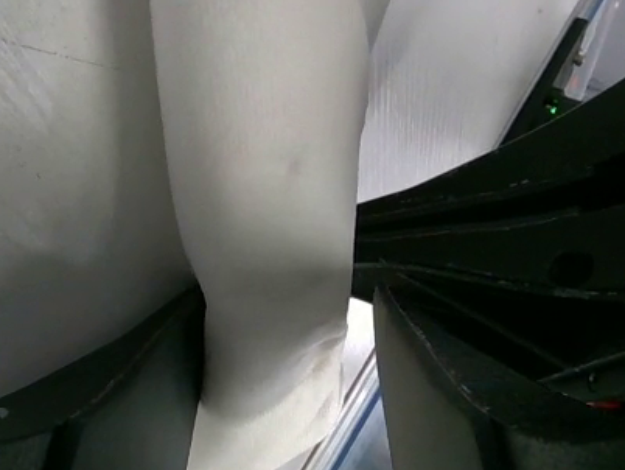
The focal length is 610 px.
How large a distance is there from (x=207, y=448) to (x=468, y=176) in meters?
0.096

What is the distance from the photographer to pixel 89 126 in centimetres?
9.3

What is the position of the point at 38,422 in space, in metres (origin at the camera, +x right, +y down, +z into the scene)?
(-0.031, 0.021, 0.068)

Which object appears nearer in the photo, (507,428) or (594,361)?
(507,428)

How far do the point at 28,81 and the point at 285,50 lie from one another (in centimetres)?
4.3

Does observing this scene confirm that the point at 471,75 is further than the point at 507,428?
Yes

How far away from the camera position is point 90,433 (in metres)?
0.068

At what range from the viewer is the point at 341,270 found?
0.140m

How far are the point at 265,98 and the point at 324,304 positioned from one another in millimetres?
55

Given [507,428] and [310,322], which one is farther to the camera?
[310,322]

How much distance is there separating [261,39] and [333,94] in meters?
0.021

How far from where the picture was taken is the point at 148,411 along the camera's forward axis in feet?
0.310

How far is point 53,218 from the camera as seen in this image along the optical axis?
95 mm

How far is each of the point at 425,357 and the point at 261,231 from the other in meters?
0.040

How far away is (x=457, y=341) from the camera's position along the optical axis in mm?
106

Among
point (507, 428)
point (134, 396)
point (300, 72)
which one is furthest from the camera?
point (300, 72)

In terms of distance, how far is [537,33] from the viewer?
0.388m

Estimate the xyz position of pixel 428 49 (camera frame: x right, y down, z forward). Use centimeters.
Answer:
(4.2, -6.7, 22.1)

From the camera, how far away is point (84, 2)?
0.270 ft

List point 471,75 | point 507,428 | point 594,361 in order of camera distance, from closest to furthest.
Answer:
point 507,428
point 594,361
point 471,75

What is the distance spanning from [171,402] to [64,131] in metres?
0.052

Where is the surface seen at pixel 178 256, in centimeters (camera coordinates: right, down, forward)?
(-2.9, 0.5, 13.2)

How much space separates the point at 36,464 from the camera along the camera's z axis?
0.179 feet
